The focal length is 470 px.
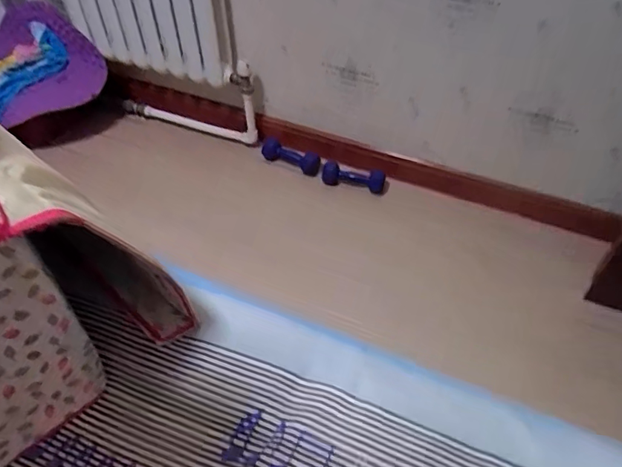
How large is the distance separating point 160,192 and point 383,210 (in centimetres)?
91.7

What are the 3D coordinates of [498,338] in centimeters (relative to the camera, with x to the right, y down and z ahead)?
(56.9, 31.8, 141.3)

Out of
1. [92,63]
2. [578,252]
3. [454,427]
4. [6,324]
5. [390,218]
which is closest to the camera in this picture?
[6,324]

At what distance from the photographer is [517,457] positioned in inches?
16.32

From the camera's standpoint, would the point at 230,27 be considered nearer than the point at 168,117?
Yes

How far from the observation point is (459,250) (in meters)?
1.469

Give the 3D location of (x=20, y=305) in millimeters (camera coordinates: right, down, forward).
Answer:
(-207, 51, 350)

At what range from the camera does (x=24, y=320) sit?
360mm

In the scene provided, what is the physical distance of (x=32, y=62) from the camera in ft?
5.637

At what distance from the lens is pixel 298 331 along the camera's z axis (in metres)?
0.513

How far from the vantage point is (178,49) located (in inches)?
59.46

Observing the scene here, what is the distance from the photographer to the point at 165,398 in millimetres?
481

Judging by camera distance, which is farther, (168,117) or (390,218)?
(168,117)

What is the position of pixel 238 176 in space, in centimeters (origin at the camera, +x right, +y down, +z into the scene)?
(-27.1, -21.2, 179.6)

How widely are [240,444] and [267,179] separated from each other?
1364 millimetres

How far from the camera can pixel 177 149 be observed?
186.8cm

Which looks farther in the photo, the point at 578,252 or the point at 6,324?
the point at 578,252

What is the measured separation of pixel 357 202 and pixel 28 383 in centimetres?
126.3

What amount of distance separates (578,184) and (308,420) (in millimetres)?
1404

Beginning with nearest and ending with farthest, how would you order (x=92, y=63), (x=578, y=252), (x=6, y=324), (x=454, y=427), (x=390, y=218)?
(x=6, y=324)
(x=454, y=427)
(x=578, y=252)
(x=390, y=218)
(x=92, y=63)

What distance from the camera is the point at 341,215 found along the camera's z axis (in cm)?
161.6

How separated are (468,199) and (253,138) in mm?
783

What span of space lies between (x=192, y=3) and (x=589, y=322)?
1.419 metres
